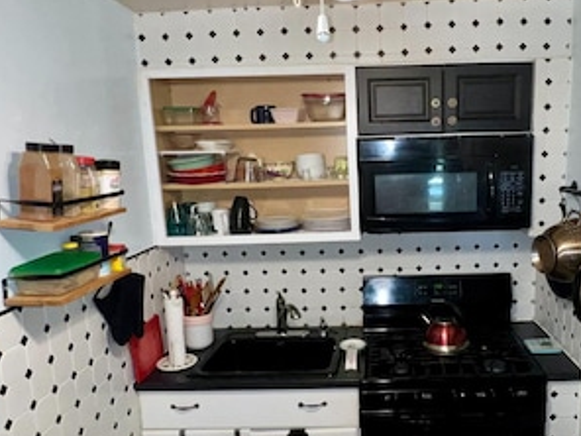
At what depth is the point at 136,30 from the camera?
2.30m

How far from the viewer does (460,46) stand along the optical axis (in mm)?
2057

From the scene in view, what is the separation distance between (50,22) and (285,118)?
0.86m

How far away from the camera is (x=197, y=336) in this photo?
2.34 meters

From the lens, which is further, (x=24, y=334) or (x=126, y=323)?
(x=126, y=323)

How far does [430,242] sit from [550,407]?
885 millimetres

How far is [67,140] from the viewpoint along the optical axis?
5.86ft

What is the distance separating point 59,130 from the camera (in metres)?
1.75

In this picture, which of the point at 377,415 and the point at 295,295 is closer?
the point at 377,415

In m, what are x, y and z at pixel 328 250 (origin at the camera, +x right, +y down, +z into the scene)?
(0.21, 0.16, 2.38)

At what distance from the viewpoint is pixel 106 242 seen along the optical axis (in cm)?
170

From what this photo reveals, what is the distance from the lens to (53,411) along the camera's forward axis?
5.36 ft

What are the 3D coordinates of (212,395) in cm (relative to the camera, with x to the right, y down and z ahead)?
(-28, 71, 203)

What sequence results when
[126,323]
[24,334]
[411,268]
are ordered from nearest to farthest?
[24,334] → [126,323] → [411,268]

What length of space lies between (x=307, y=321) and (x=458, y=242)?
835mm

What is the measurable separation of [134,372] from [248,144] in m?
1.10

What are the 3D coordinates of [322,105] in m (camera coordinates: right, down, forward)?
(0.17, -0.48, 2.15)

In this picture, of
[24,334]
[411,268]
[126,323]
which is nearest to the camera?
[24,334]

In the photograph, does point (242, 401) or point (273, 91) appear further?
point (273, 91)

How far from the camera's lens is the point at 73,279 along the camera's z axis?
1.54 meters

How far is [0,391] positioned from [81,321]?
37 centimetres

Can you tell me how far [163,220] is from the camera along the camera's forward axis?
228cm

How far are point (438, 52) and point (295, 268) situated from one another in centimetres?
118
